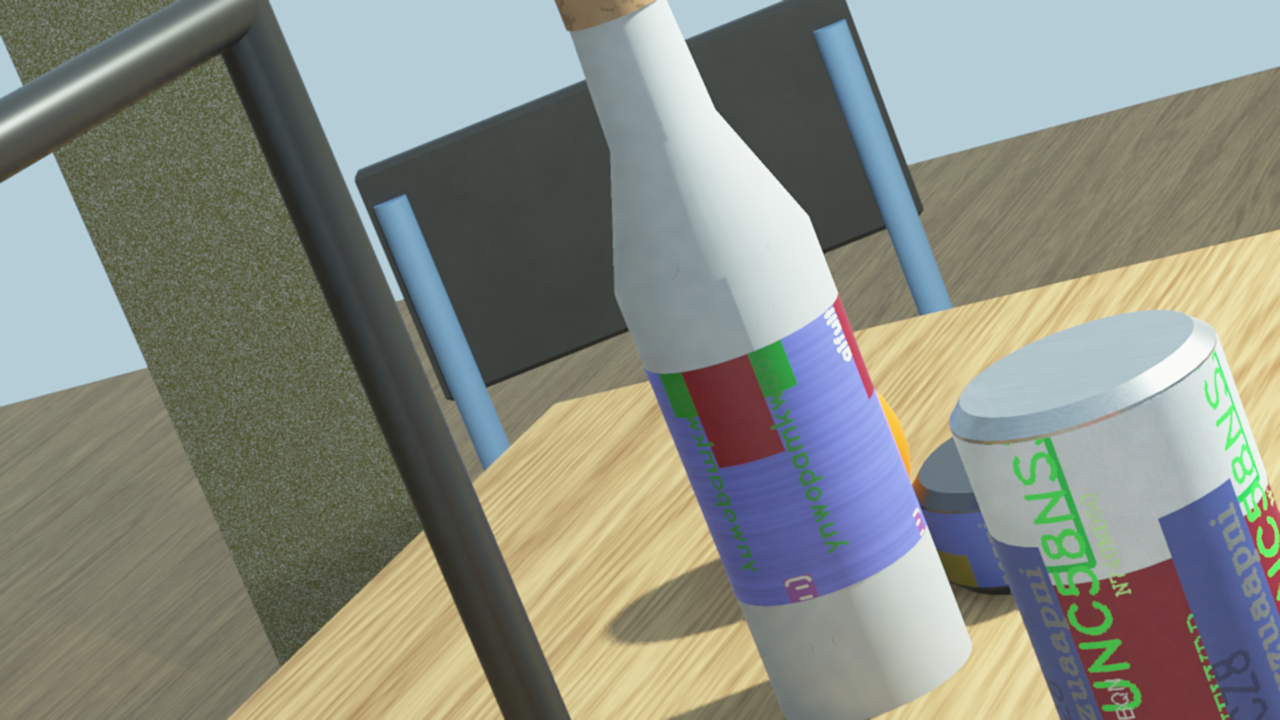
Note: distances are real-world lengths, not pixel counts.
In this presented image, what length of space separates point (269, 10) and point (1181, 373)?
0.817 ft

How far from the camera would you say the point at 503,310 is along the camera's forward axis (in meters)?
2.611

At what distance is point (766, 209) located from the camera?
90.2cm

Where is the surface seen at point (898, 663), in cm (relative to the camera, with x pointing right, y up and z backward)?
(7.4, -8.7, -92.5)

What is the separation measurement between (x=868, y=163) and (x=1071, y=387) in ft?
6.123

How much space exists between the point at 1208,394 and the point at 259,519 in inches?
131.49

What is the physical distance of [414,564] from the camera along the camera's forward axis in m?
1.243

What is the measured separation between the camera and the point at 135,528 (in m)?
5.359

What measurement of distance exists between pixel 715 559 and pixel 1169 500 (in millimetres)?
395

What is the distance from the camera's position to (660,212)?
0.898 meters

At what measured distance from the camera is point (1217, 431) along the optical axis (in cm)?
73.6

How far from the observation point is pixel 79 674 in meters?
4.675

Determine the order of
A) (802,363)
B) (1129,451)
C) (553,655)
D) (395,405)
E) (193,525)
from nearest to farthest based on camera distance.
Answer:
(1129,451) < (395,405) < (802,363) < (553,655) < (193,525)

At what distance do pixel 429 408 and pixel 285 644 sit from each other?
129.24 inches

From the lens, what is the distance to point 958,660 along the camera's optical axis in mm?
937

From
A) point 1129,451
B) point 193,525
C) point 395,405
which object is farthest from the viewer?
point 193,525

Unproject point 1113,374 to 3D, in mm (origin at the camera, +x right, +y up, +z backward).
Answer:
(109, -3, -736)

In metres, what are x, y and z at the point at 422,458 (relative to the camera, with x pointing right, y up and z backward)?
(-0.057, -0.026, -0.837)

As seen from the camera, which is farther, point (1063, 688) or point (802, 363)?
point (802, 363)

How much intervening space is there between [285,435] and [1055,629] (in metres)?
3.239

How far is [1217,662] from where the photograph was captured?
2.430 feet

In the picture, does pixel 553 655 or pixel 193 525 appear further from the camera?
pixel 193 525
